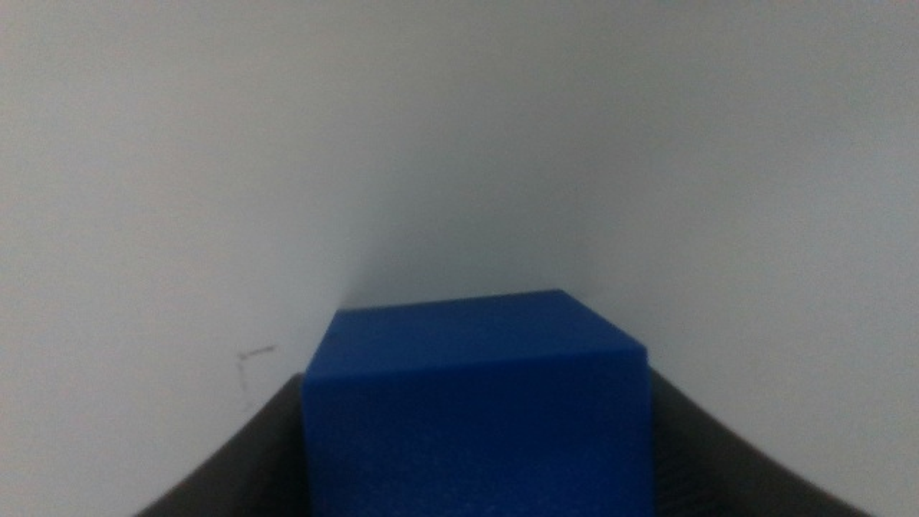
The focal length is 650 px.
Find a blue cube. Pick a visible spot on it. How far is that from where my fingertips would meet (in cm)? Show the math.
Where the fingertips would meet: at (486, 417), depth: about 11.9 cm
Blue cube: at (477, 397), depth: about 9.4 cm
Forward = object depth - fingertip depth = 9.4 - 11.9 = -2.5 cm
Right of the fingertips: about -0.2 cm
Down from the fingertips: about -0.9 cm
Straight-line distance = sqrt(forward^2 + right^2 + down^2) = sqrt((-2.5)^2 + (-0.2)^2 + (-0.9)^2) = 2.7 cm
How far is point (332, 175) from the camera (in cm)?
13.0
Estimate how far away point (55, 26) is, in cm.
12.3
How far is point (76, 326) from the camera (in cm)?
12.8
